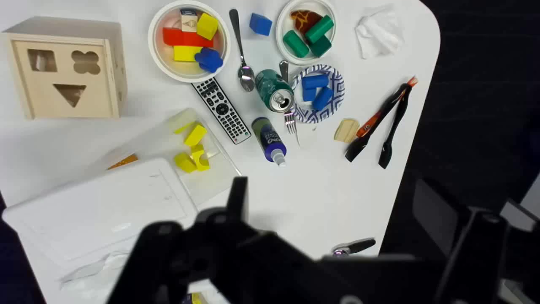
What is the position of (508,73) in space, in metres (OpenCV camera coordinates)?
(1.407, -0.473, 1.850)

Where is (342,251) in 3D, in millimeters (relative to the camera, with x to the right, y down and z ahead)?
(263, 366, 1156)

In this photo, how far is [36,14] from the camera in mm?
555

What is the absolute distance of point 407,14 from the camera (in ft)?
2.46

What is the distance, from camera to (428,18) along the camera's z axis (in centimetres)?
77.1

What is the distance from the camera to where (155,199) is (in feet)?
2.24

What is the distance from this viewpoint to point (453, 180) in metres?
2.23

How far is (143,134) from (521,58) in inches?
84.21

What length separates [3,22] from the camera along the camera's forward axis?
549 millimetres

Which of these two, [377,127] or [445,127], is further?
[445,127]

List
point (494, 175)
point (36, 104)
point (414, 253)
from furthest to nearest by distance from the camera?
point (414, 253) → point (494, 175) → point (36, 104)

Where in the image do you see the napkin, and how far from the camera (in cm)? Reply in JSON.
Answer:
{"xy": [379, 33], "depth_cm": 72.8}

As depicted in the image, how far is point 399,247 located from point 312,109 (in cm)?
211.9

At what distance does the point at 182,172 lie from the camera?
0.80 meters

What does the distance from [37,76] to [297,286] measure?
58.3cm

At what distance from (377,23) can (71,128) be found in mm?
733

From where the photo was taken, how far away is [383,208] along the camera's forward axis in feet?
3.65

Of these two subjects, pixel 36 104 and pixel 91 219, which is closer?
pixel 36 104
